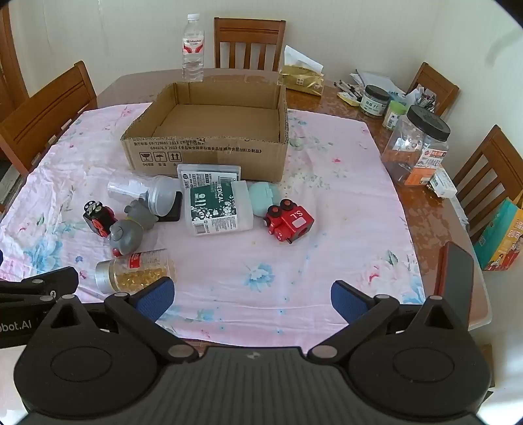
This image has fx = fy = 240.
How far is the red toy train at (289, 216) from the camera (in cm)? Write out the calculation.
True span ~ 5.2 cm
Opposite edges: (276, 237), (298, 205)
Apparent span = sqrt((298 - 276)**2 + (237 - 205)**2) = 39 px
Distance from the camera = focal length * true span / apparent span = 240 * 5.2 / 39 = 32.0 cm
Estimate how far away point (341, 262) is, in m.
0.31
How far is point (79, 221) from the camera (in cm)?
31.6
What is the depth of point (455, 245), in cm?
32.3
